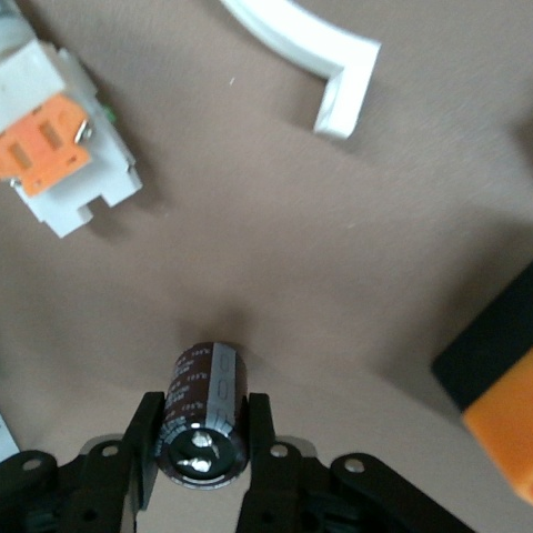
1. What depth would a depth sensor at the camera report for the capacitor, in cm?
About 13.1 cm.
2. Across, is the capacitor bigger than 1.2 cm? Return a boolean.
True
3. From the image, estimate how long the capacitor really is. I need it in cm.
About 5.1 cm.
